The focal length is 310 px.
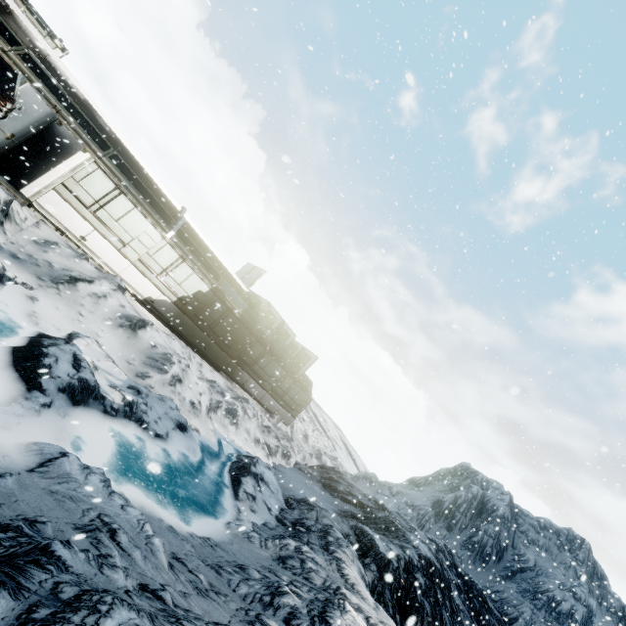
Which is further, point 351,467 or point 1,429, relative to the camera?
point 351,467

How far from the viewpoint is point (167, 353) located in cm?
1106

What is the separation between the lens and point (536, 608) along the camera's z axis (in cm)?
1997

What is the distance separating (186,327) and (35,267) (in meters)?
7.46

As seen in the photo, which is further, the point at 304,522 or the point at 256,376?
the point at 256,376

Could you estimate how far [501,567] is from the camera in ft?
79.6

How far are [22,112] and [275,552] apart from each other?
15.0 m

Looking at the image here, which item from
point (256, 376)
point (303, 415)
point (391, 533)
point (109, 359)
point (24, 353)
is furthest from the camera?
point (303, 415)

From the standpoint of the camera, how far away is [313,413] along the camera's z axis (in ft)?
149

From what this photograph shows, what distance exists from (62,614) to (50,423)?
4.30 m

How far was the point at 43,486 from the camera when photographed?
12.3 ft

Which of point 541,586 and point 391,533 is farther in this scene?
point 541,586

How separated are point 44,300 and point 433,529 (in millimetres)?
31129

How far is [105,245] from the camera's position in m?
12.9

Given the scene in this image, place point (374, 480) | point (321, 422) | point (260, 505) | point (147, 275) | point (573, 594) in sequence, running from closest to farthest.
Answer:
point (260, 505), point (147, 275), point (573, 594), point (374, 480), point (321, 422)

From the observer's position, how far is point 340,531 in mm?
10398

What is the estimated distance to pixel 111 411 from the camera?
21.5 ft

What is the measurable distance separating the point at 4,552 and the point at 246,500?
24.0 ft

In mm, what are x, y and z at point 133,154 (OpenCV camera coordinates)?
(-8579, -7597, 14961)

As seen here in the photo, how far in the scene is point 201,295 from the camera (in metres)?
15.7

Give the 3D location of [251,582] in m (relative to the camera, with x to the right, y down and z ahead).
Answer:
(-0.89, 3.94, 4.57)

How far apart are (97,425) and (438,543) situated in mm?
20453

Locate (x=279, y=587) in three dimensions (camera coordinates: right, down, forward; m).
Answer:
(-0.49, 4.01, 4.57)
